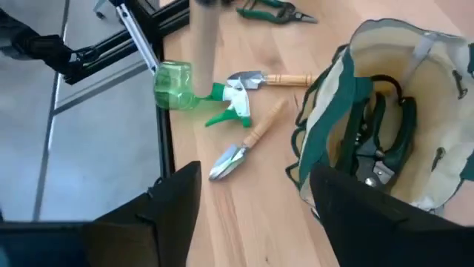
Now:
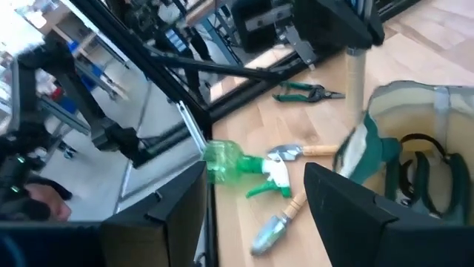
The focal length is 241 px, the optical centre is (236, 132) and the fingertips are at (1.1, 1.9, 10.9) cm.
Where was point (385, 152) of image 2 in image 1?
[357, 94]
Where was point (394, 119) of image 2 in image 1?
[370, 58]
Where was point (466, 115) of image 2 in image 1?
[438, 64]
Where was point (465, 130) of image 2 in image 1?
[430, 78]
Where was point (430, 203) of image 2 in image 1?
[378, 141]
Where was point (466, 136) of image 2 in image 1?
[429, 83]
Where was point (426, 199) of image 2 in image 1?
[376, 137]
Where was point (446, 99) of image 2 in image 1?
[428, 45]
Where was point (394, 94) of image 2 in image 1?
[380, 32]
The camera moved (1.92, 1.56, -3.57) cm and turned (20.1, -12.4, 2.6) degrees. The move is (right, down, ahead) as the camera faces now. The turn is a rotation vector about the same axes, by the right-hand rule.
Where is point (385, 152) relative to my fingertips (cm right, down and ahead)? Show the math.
In image 1: (357, 94)
Lens distortion: small
With the camera's turn undone = (357, 94) rotated by (-20.1, 12.4, -2.6) degrees = (432, 173)
Parallax in x = 432 - 385 = 47 px
Pixels from centre = 432 - 236 = 196 px
Depth = (focal length · move right - pixels from centre · move ahead) / parallax = (241 · 1.92 - 196 · (-3.57)) / 47 = (462.72 - (-699.72)) / 47 = 1162.44 / 47 = 24.7 cm
Right of the camera = (x - centre x) · depth / focal length = (385 - 236) · 24.7 / 241 = 15.3 cm
Down from the camera = (y - centre y) · depth / focal length = (152 - 132) · 24.7 / 241 = 2.0 cm
Offset = (right, down, depth) - fingertips = (15.3, 2.0, 24.7) - (1.1, 1.9, 10.9) = (14.2, 0.1, 13.8) cm
Between the fingers? no
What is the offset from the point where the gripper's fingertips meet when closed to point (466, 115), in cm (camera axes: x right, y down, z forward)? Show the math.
In image 1: (438, 64)
Lens distortion: small
With the camera's turn undone = (438, 64) rotated by (-20.1, 12.4, -2.6) degrees = (531, 133)
Parallax in x = 531 - 466 = 65 px
Pixels from centre = 531 - 236 = 295 px
Depth = (focal length · move right - pixels from centre · move ahead) / parallax = (241 · 1.92 - 295 · (-3.57)) / 65 = (462.72 - (-1053.15)) / 65 = 1515.87 / 65 = 23.3 cm
Right of the camera ≈ 22.5 cm
Down from the camera ≈ -1.6 cm
Offset = (right, down, depth) - fingertips = (22.5, -1.6, 23.3) - (1.1, 1.9, 10.9) = (21.4, -3.5, 12.4) cm
Between the fingers? no
